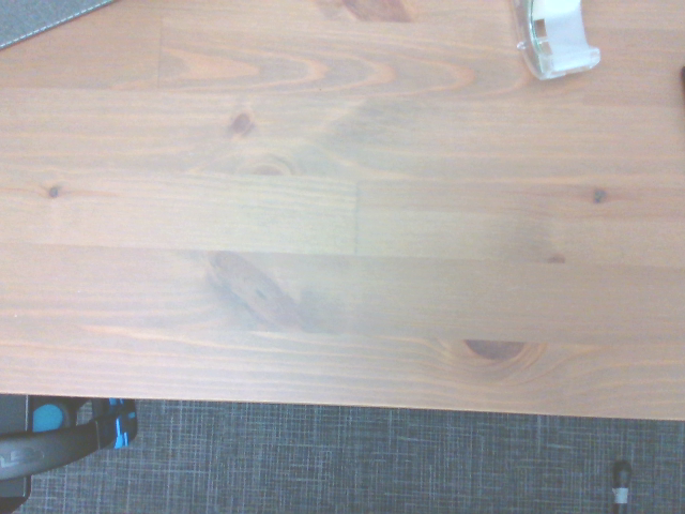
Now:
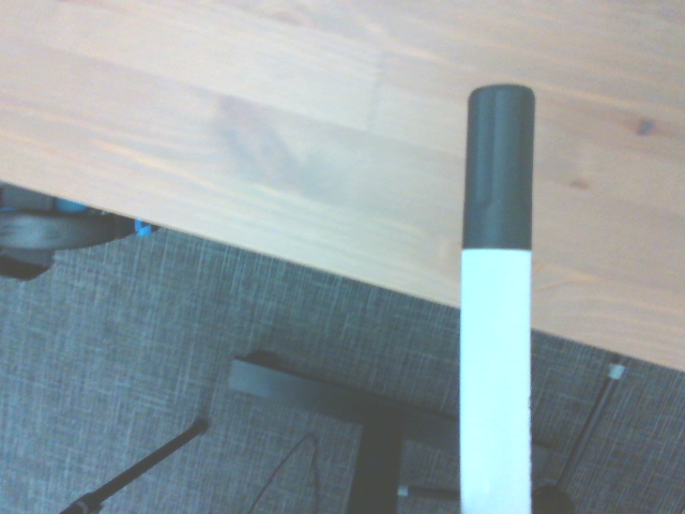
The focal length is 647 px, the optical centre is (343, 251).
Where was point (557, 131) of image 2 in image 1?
[523, 216]
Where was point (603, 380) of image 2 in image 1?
[611, 508]
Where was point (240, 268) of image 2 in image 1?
[211, 485]
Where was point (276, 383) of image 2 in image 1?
out of view
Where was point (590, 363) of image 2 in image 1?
[594, 493]
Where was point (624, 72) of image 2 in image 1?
[564, 154]
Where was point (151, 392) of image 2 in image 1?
out of view
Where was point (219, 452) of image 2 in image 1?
out of view
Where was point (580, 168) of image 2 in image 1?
[554, 244]
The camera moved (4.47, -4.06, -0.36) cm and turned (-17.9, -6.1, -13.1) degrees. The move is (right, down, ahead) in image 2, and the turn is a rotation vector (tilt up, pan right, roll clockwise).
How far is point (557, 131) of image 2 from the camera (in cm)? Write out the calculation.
Match in image 1: (523, 216)
Lens distortion: small
Without the rotation = (523, 216) rotated by (17.9, 6.1, 13.1) degrees = (641, 55)
Parallax in x = 641 − 557 = 84 px
Pixels from centre = 641 − 343 = 298 px
Depth = (focal length × move right − pixels from centre × move ahead) / parallax = (647 × 4.47 − 298 × (-0.36)) / 84 = (2892.09 − (-107.28)) / 84 = 2999.37 / 84 = 35.7 cm
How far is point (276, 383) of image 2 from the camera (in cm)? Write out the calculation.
Match in image 1: out of view, so can't triangulate
Estimated depth ≈ 119.7 cm
